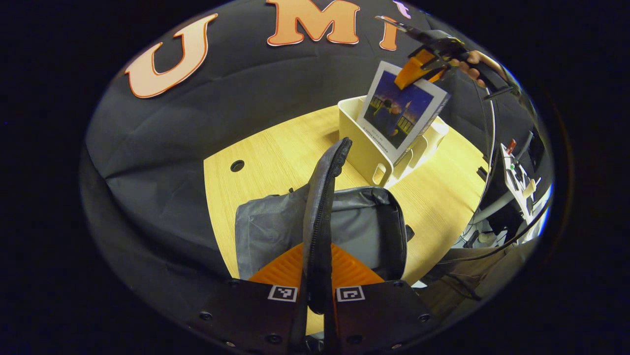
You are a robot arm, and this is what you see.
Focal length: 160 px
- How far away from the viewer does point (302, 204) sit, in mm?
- About 367 millimeters.
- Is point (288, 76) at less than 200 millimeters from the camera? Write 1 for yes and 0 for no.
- 0
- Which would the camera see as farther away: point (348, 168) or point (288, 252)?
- Point (348, 168).
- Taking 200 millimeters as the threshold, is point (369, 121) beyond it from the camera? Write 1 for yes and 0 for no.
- 1
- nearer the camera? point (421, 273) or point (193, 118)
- Point (421, 273).
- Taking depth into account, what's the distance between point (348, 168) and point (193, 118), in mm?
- About 560 millimeters.
